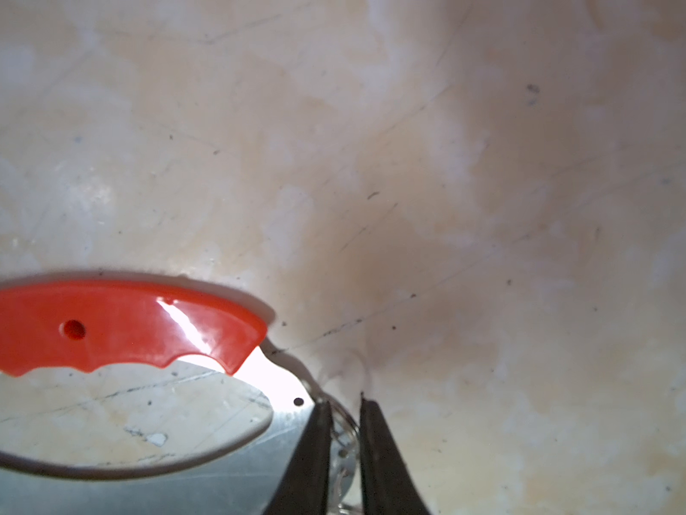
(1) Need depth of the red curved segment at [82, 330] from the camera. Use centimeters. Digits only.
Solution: 9.4
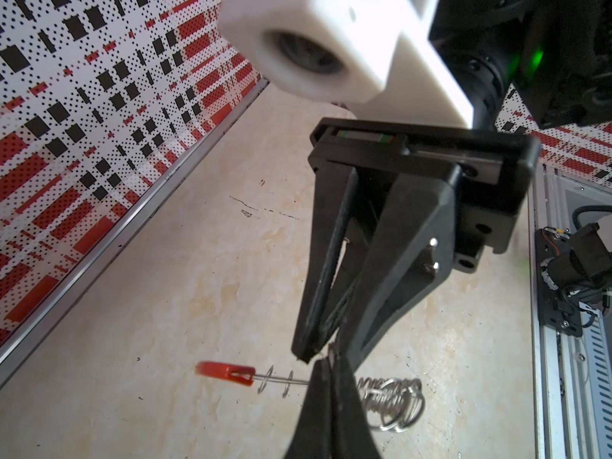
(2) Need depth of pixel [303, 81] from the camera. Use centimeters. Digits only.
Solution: 7.1
